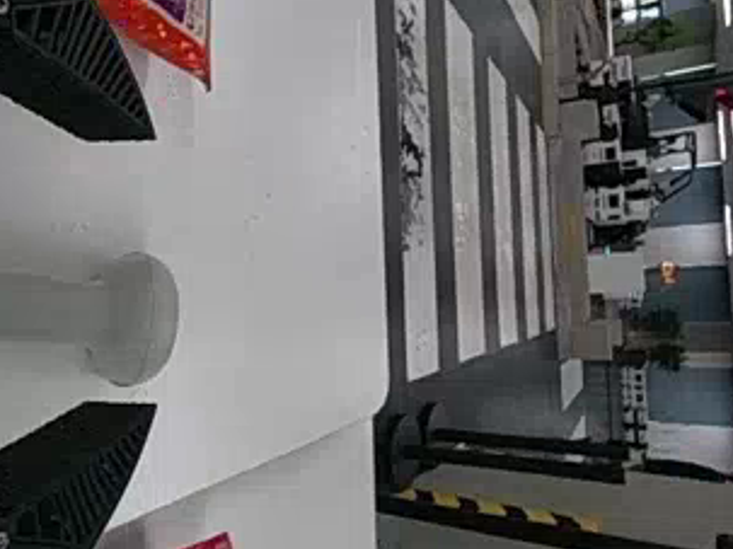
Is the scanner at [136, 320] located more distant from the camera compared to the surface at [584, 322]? no
